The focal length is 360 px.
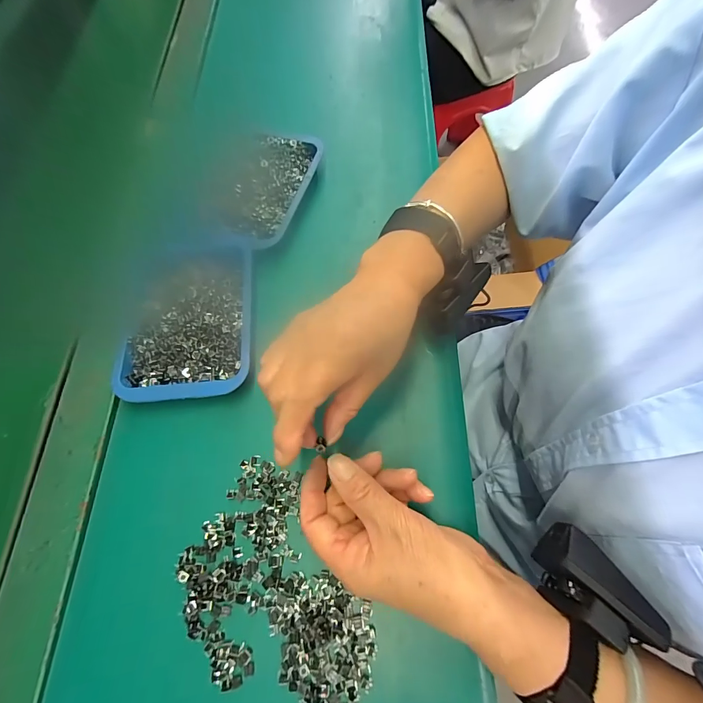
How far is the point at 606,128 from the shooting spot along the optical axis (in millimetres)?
216

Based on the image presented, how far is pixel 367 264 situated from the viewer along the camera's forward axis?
265mm

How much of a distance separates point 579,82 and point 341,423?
10.51 inches

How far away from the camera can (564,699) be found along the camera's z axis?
18.5cm

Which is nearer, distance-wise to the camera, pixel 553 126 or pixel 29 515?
pixel 553 126

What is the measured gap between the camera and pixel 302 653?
24.4cm

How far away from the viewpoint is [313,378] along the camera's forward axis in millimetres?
200

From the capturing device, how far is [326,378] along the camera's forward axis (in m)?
0.20

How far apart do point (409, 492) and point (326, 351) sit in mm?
120

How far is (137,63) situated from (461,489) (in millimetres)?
1457

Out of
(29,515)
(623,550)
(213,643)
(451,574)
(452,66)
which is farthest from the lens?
(452,66)

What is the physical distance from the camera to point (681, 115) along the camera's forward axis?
0.19 m

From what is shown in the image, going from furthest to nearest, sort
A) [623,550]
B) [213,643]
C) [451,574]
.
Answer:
[213,643] > [623,550] > [451,574]

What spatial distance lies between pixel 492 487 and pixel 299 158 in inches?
15.86

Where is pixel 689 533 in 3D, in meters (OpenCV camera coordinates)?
(0.159, 0.086, 0.171)

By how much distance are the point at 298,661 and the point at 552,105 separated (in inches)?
16.15

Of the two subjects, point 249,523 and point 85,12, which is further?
point 85,12

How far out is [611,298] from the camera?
220 millimetres

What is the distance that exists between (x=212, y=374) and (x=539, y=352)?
10.40 inches

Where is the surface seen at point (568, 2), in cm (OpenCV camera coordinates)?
(46.5, -74.8, 77.9)

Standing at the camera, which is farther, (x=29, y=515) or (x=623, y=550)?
(x=29, y=515)

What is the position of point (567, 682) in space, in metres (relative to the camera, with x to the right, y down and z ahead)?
(0.110, 0.168, 0.185)

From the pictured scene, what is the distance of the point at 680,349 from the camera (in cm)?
18.1
